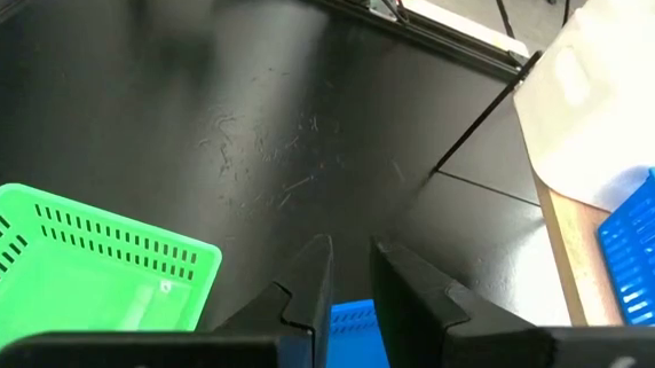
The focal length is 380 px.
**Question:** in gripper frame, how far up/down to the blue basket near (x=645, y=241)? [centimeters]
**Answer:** Down: 5.3 cm.

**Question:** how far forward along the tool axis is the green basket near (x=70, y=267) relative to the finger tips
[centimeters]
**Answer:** 14.4 cm.

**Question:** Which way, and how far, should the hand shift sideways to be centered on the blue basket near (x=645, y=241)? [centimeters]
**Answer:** Right: 19.0 cm.

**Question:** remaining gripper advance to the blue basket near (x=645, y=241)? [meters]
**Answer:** 0.111 m.

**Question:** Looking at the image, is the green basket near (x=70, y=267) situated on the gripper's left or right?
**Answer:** Left.

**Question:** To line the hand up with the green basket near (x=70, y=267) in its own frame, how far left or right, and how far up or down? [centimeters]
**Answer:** Left: 20.1 cm, then down: 9.3 cm.

